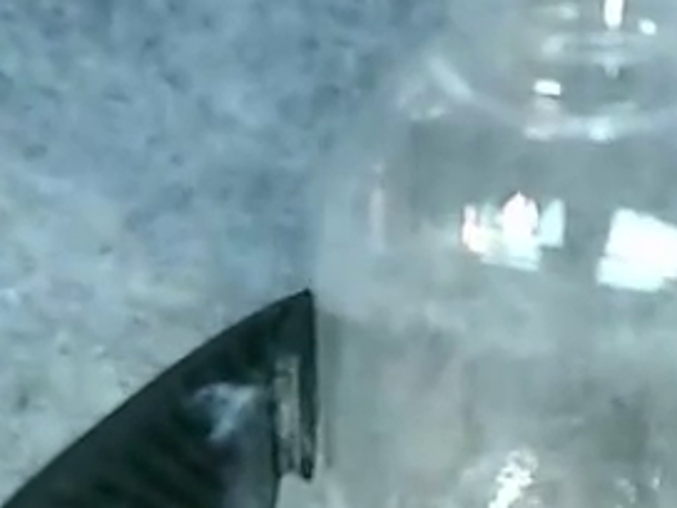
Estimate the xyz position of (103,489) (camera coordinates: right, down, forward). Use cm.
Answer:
(-1.9, 1.9, 9.6)

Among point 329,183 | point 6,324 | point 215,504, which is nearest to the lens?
point 215,504

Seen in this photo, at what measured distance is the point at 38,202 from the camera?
12.5 centimetres

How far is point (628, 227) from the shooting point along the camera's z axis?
0.107 meters

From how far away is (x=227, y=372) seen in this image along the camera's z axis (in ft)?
0.362

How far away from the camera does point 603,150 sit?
0.104 meters

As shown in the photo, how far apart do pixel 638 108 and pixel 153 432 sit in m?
0.052

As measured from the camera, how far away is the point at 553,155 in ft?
0.343

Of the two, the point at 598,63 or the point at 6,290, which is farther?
the point at 6,290

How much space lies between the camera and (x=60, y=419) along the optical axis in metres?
0.143

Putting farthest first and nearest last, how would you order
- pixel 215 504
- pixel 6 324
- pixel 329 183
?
pixel 6 324, pixel 329 183, pixel 215 504

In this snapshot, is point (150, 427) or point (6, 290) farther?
point (6, 290)

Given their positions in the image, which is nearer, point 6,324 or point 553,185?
point 553,185

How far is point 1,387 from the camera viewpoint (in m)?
0.142

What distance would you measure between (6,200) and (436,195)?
4.9cm

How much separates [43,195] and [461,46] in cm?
5.0

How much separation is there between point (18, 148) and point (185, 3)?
26mm

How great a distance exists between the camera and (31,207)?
12.5 centimetres

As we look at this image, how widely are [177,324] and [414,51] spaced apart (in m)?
0.045

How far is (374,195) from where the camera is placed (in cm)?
11.1

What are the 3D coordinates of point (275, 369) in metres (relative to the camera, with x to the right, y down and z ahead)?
(-0.006, 0.011, 0.112)

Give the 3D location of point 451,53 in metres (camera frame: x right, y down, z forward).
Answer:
(0.011, -0.019, 0.103)

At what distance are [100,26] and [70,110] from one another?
1.1cm
